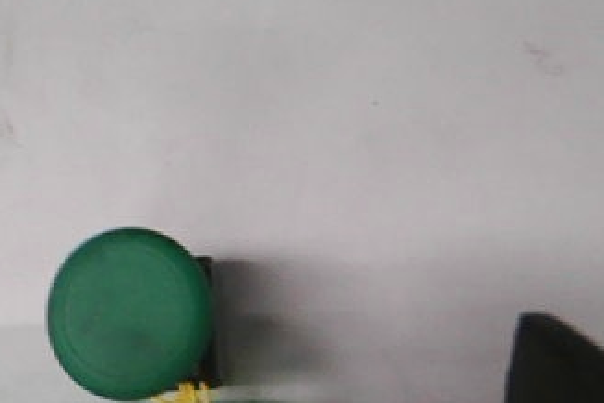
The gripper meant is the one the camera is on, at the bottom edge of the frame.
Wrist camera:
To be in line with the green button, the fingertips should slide two centimetres to the left.
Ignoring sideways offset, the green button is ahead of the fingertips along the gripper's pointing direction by eight centimetres.
